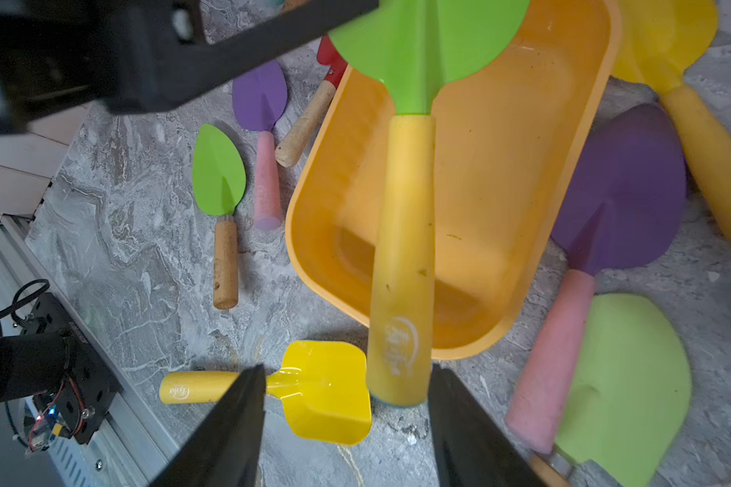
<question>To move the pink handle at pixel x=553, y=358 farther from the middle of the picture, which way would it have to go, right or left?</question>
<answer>right</answer>
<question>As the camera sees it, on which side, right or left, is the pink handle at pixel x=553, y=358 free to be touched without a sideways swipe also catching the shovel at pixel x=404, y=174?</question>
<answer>right</answer>
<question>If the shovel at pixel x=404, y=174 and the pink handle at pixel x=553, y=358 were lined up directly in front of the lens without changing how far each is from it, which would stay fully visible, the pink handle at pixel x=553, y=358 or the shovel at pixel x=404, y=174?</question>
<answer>the shovel</answer>
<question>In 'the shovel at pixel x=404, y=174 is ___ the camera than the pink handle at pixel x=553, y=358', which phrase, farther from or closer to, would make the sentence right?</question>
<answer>closer to</answer>
